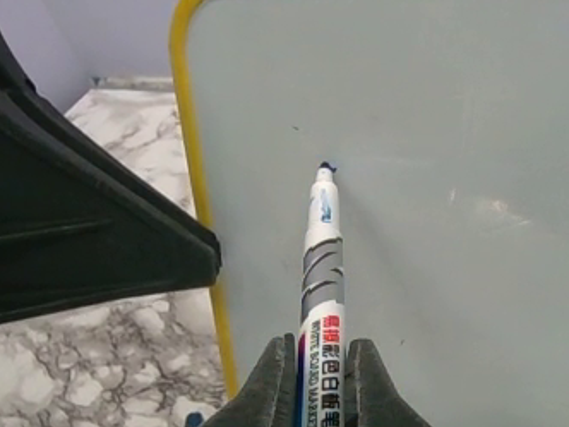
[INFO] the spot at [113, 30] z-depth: 80.2 cm
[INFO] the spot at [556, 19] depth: 14.6 cm
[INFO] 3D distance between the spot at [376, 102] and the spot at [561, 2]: 5.3 cm
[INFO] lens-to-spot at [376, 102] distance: 18.0 cm
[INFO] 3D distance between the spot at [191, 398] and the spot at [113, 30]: 50.5 cm
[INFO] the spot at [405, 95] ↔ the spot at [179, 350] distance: 34.2 cm
